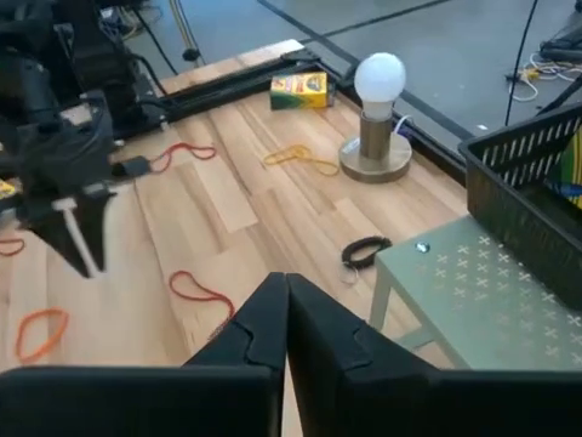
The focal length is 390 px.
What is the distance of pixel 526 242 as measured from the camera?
23.1cm

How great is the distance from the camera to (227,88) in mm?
747

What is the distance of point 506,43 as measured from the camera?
2.584 m

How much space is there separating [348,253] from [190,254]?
0.189 m

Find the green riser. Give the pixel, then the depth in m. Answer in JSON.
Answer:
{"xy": [500, 308], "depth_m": 0.231}

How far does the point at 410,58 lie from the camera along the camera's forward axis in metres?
2.552

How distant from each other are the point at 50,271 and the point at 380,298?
412 mm

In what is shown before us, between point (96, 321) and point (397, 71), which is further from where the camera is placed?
point (397, 71)

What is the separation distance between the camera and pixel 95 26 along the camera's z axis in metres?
0.537

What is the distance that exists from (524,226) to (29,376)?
0.799 ft

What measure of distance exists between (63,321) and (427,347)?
0.384 meters

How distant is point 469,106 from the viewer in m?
2.122

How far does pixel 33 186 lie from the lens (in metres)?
0.319

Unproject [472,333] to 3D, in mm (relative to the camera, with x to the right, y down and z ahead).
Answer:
(98, 62, 221)

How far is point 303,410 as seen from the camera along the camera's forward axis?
0.082 metres

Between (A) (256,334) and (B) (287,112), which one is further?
(B) (287,112)

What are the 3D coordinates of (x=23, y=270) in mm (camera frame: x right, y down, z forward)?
(-347, 67, 474)

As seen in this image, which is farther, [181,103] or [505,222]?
[181,103]
